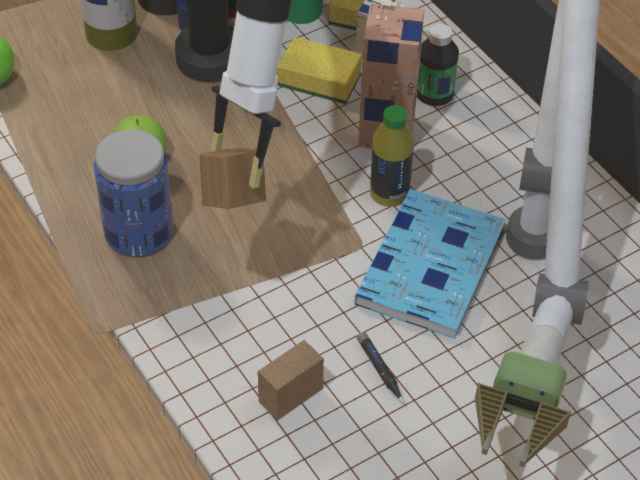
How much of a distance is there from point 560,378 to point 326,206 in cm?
46.5

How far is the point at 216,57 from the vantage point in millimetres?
2049

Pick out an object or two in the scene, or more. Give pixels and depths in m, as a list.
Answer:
- bottle (437,67): 1.988 m
- sponge (319,70): 2.031 m

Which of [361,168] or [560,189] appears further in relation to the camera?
[361,168]

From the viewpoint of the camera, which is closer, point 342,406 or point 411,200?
point 342,406

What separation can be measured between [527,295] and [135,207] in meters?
0.50

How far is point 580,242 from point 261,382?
40.1cm

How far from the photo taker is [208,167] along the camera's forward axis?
5.348ft

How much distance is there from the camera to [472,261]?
1839 millimetres

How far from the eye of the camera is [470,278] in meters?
1.82

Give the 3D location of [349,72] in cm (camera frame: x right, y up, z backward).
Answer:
(4.1, 23.2, -202.9)

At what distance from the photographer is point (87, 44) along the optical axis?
211.4 cm

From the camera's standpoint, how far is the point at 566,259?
1683 mm

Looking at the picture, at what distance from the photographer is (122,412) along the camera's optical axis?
278.0 centimetres

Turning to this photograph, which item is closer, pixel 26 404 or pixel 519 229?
pixel 519 229

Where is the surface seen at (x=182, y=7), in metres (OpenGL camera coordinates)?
(-0.198, 0.334, -2.104)

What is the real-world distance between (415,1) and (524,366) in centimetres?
78.3

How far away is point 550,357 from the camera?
161.1cm
